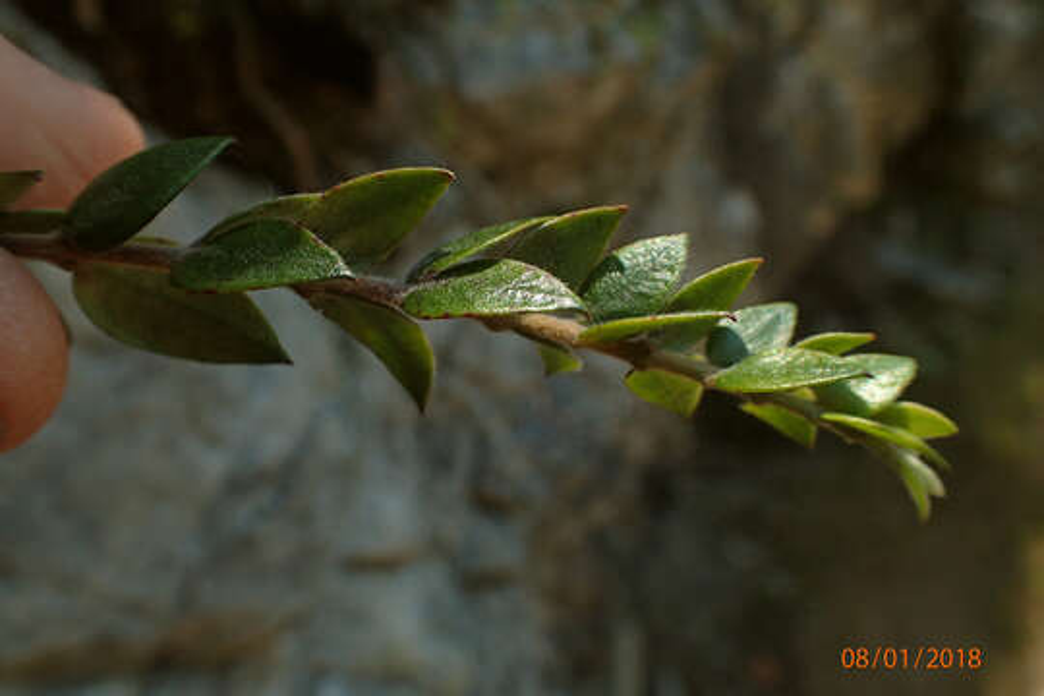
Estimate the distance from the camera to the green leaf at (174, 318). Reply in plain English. The green leaf at (174, 318) has a depth from the camera of 8.4 cm.
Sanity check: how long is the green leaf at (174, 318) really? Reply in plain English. The length of the green leaf at (174, 318) is about 1.8 cm.
